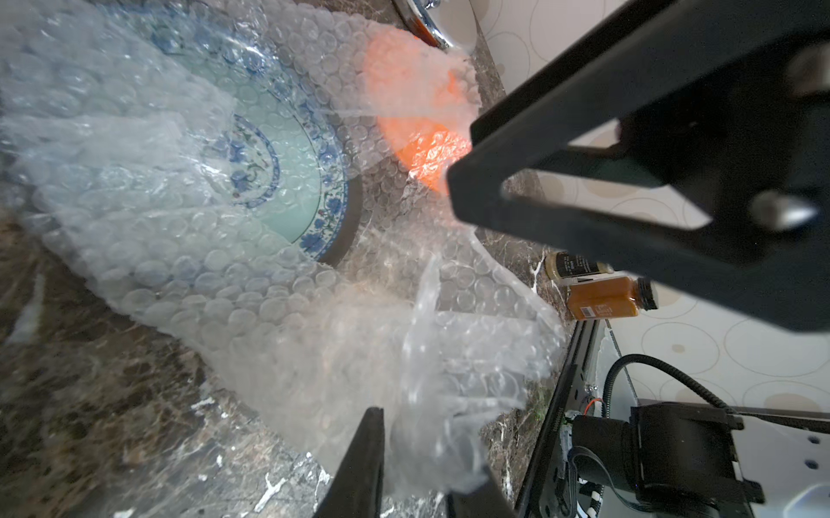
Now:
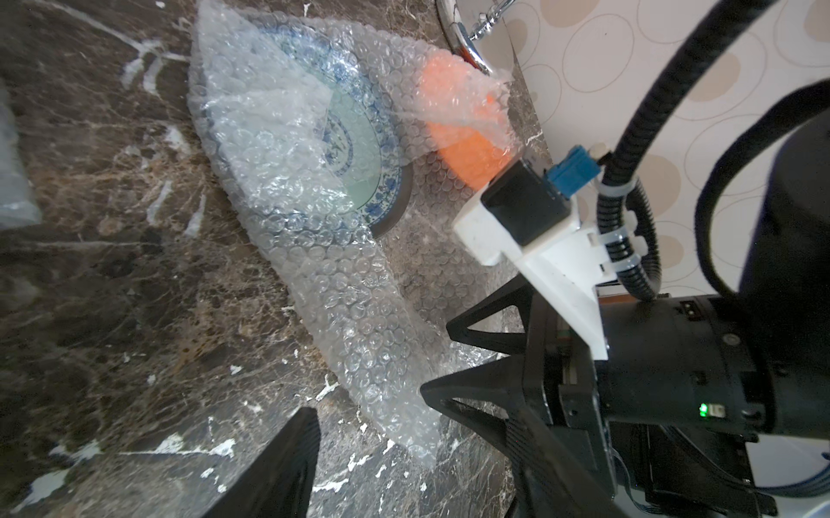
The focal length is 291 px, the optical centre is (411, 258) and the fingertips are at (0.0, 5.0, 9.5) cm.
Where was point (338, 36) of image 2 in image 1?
[243, 13]
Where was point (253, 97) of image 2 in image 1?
[93, 118]
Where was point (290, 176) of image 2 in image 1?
[168, 221]
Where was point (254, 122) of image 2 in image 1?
[96, 154]
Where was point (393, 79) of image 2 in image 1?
[327, 67]
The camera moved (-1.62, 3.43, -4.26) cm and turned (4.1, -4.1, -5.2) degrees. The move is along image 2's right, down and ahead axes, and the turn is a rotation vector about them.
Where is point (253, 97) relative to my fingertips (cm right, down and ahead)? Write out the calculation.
Match in image 1: (93, 118)
Lens distortion: small
Corrected for the turn = (93, 118) rotated by (-4.1, 4.1, 5.2) degrees = (156, 127)
Disparity in x = 156 - 253 = -97 px
Pixels from centre = 156 - 411 = -255 px
Depth = (focal length * move right - pixels from centre * move ahead) / disparity = (291 * (-1.62) - (-255) * (-4.26)) / (-97) = (-471.42 - 1086.3) / (-97) = -1557.72 / (-97) = 16.1 cm
Right of the camera: about -8.7 cm
Down from the camera: about -8.4 cm
From the fingertips = (right, down, depth) - fingertips = (-8.7, -8.4, 16.1) - (0.0, 5.0, 9.5) = (-8.7, -13.4, 6.6) cm
Between the fingers? no
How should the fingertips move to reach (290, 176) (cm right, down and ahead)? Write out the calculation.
Match in image 1: (168, 221)
Lens distortion: small
Corrected for the turn = (168, 221) rotated by (-4.1, 4.1, 5.2) degrees = (206, 224)
Disparity in x = 206 - 290 = -84 px
Pixels from centre = 206 - 411 = -205 px
Depth = (focal length * move right - pixels from centre * move ahead) / disparity = (291 * (-1.62) - (-205) * (-4.26)) / (-84) = (-471.42 - 873.3) / (-84) = -1344.72 / (-84) = 16.0 cm
Right of the camera: about -6.6 cm
Down from the camera: about -4.2 cm
From the fingertips = (right, down, depth) - fingertips = (-6.6, -4.2, 16.0) - (0.0, 5.0, 9.5) = (-6.6, -9.2, 6.5) cm
Between the fingers? no
